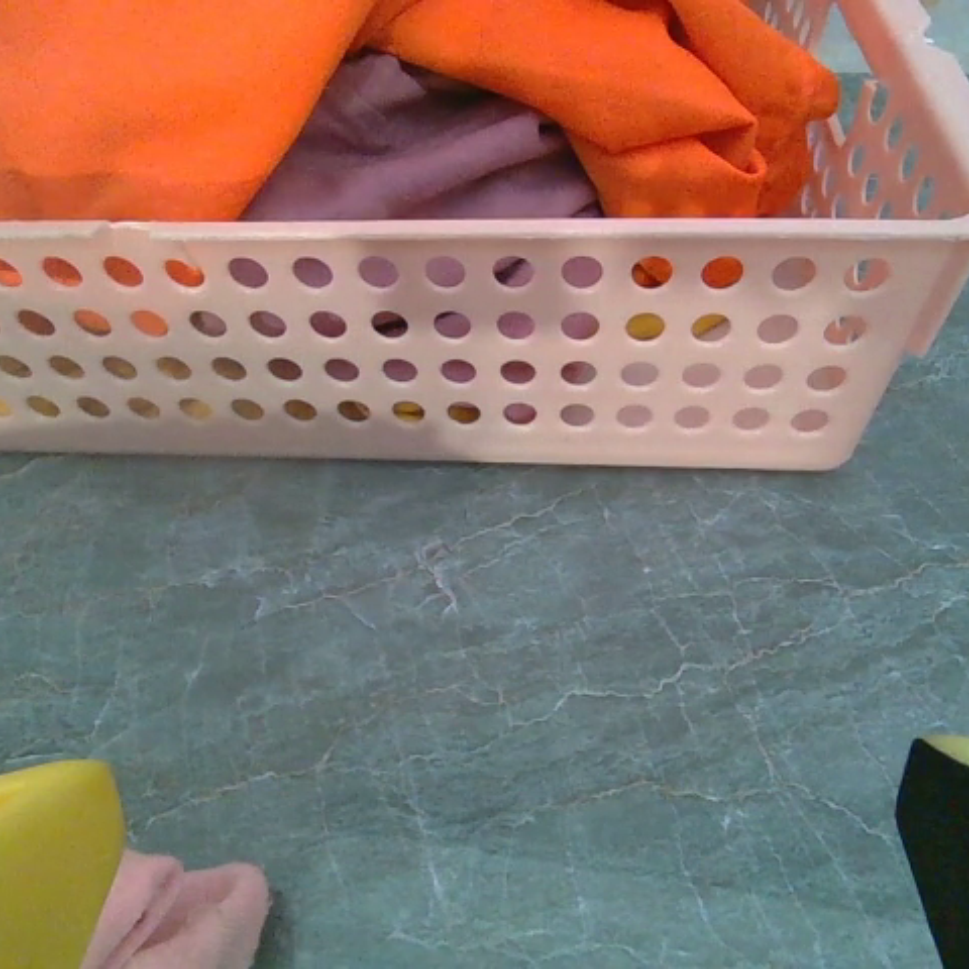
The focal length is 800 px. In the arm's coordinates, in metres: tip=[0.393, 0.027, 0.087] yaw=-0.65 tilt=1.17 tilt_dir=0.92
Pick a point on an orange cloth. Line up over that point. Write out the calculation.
Orange cloth: at (124, 101)
Spot straight below the gripper: (516, 931)
Gap right in the picture ≈ -0.085 m
Gap up in the picture ≈ 0.145 m
Picture right, in the arm's axes = (cos(yaw), sin(yaw)) = (cos(-0.65), sin(-0.65)) = (0.796, -0.605)
Picture up, in the arm's axes = (-sin(yaw), cos(yaw)) = (0.605, 0.796)
Move = gap right * picture right + gap up * picture up = -0.085 * (0.796, -0.605) + 0.145 * (0.605, 0.796) = (0.020, 0.167) m
Goal = tip + move = (0.393, 0.027) + (0.020, 0.167) = (0.413, 0.194) m
Length of the move = sqrt(0.020^2 + 0.167^2) = 0.168 m
Lined up before moving (within 0.02 m)? 0.168 >= 0.02, so no
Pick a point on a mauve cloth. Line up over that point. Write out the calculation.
Mauve cloth: at (426, 162)
Spot straight below the gripper: (516, 931)
Gap right in the picture ≈ -0.020 m
Gap up in the picture ≈ 0.158 m
Picture right, in the arm's axes = (cos(yaw), sin(yaw)) = (cos(-0.65), sin(-0.65)) = (0.796, -0.605)
Picture up, in the arm's axes = (-sin(yaw), cos(yaw)) = (0.605, 0.796)
Move = gap right * picture right + gap up * picture up = -0.020 * (0.796, -0.605) + 0.158 * (0.605, 0.796) = (0.080, 0.138) m
Goal = tip + move = (0.393, 0.027) + (0.080, 0.138) = (0.473, 0.165) m
Length of the move = sqrt(0.080^2 + 0.138^2) = 0.160 m
Lined up before moving (within 0.02 m)? 0.160 >= 0.02, so no
